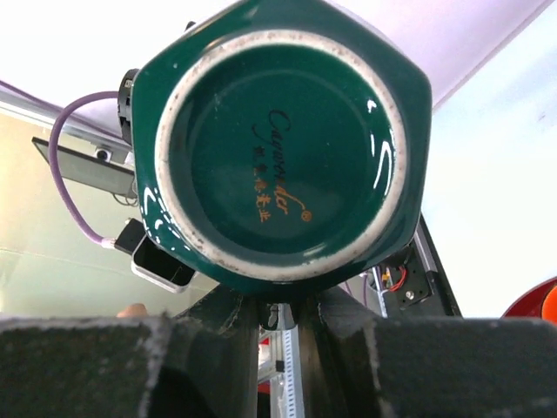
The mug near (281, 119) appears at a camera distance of 3.2 in.
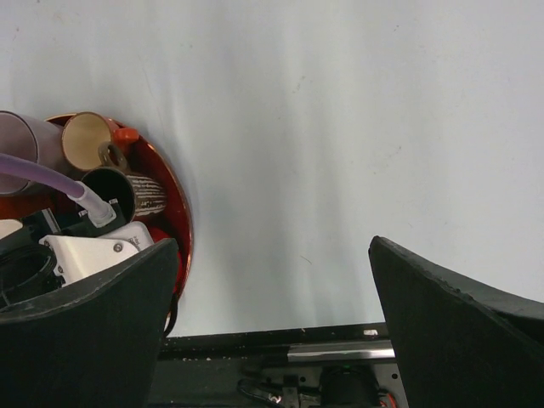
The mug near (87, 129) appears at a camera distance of 14.4 in.
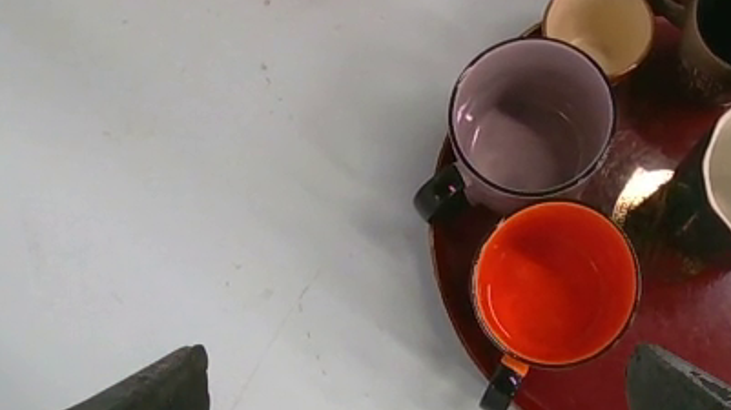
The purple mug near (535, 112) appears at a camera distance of 18.0 in.
